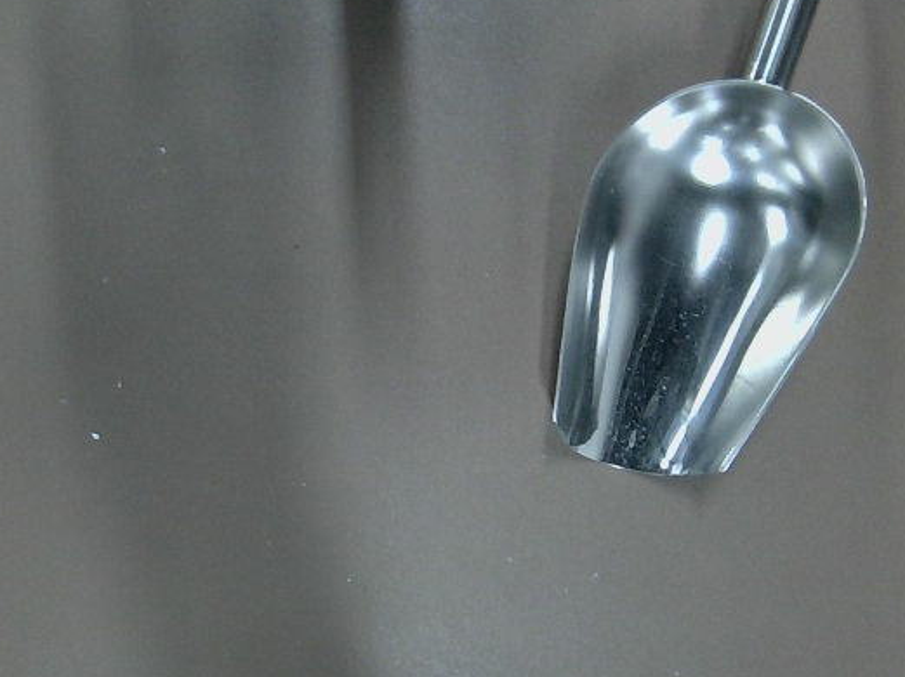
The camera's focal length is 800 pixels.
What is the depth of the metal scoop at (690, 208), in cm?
28.6
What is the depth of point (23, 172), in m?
0.32
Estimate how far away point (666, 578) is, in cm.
33.1
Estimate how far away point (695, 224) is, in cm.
28.6
